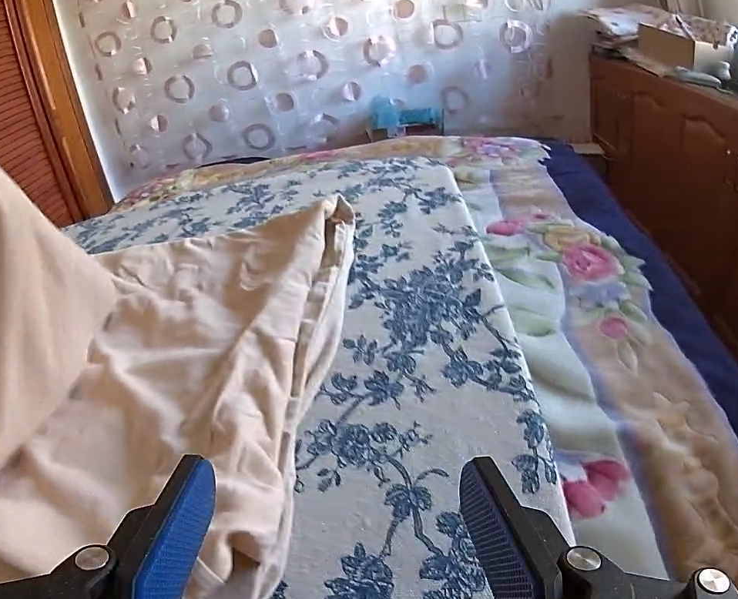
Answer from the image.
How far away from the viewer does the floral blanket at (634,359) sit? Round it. ~23 in
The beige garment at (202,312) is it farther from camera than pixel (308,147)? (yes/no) no
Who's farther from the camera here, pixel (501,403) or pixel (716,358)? pixel (716,358)
